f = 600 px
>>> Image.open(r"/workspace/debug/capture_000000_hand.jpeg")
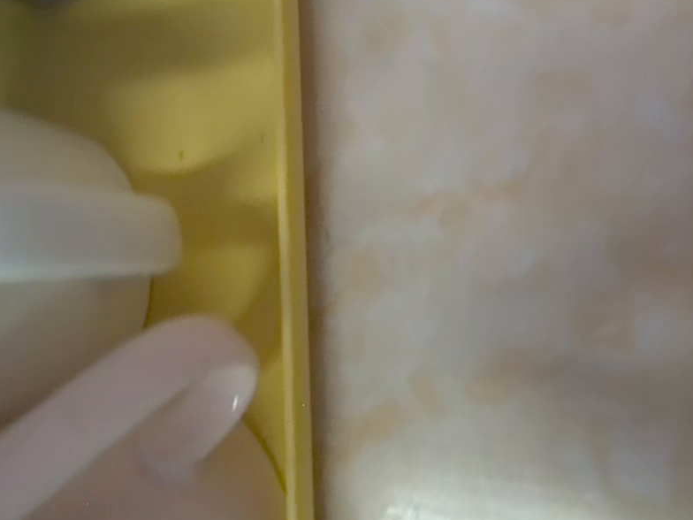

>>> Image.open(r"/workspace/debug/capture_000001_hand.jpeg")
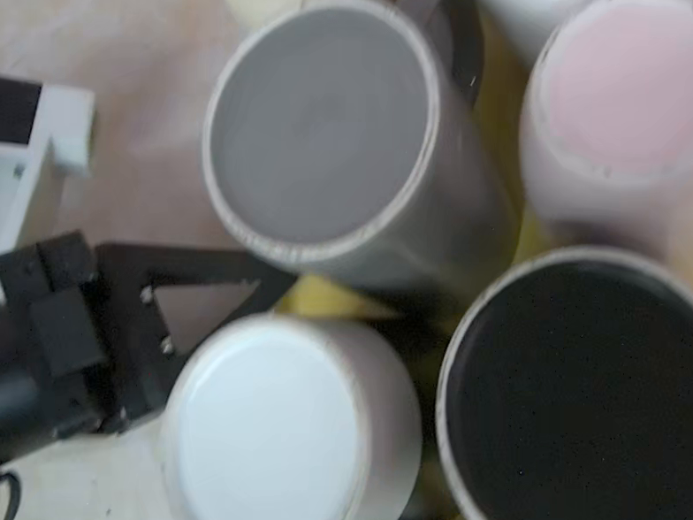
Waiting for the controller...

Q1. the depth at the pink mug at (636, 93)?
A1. 5.6 in

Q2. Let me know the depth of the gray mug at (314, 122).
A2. 6.8 in

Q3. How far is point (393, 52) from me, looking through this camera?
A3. 6.5 in

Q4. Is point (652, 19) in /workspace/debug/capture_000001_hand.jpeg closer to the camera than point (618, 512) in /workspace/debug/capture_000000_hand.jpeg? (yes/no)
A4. no

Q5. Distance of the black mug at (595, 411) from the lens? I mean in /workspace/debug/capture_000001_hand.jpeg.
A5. 5.5 in

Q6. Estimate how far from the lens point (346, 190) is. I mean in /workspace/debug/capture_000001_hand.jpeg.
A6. 6.4 in

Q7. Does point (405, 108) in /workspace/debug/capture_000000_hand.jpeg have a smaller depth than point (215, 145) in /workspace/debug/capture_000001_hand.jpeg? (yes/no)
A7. yes

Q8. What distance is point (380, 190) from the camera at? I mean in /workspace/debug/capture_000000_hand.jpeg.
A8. 5.6 in

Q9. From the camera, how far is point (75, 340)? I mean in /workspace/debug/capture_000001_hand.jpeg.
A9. 9.0 in

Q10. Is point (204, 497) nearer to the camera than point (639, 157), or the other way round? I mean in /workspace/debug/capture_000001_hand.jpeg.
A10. point (639, 157)

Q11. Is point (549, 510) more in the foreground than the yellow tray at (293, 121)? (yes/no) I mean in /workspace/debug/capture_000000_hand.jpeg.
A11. yes

